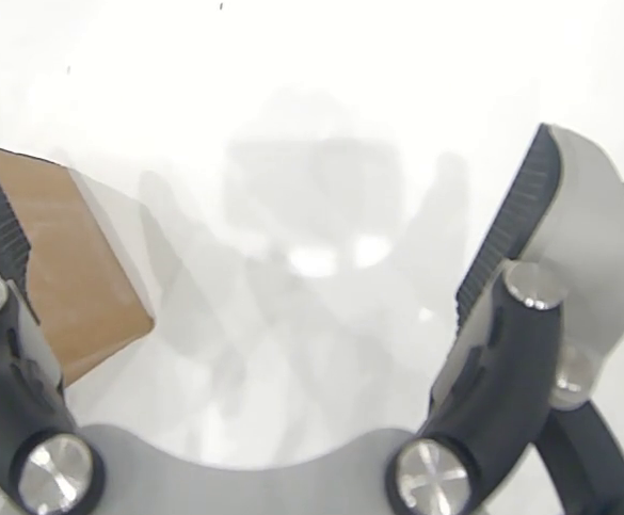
Query: How far would I have to move to get from pixel (59, 463) to pixel (187, 251) in a straight line in mm? Format: JSON
Result: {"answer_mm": 153}
Query: What's the spatial distance between pixel (281, 175) and pixel (20, 167) in mm? Format: JSON
Result: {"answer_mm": 99}
Query: Find which of pixel (59, 463) and pixel (77, 101) lies farther from the camera. Format: JSON
Result: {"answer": "pixel (77, 101)"}
Query: Pixel (187, 251) — depth in mm? Format: JSON
Result: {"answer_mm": 209}
Query: Pixel (312, 365) — depth in mm? Format: JSON
Result: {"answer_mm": 206}
Query: Tell me how far into the scene pixel (281, 175) sits, measured from the camera. Measure in mm. Format: JSON
Result: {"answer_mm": 205}
Query: Range to pixel (20, 167) in mm? Format: JSON
Result: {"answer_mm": 169}
